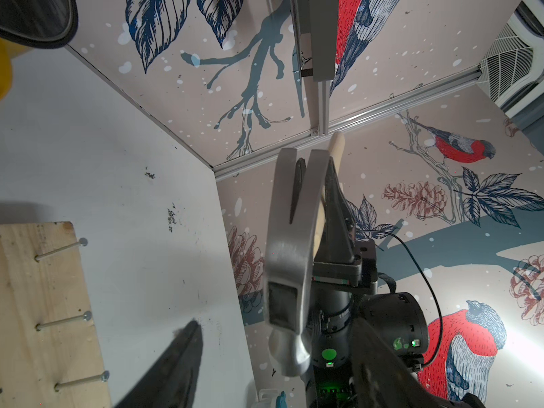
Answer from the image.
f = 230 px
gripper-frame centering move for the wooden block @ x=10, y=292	Left: 20.4 centimeters; down: 5.2 centimeters.
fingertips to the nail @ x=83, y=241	19.0 centimeters.
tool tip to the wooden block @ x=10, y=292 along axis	6.5 centimeters.
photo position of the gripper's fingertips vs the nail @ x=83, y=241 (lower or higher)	Lower.
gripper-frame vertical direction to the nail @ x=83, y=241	Down.
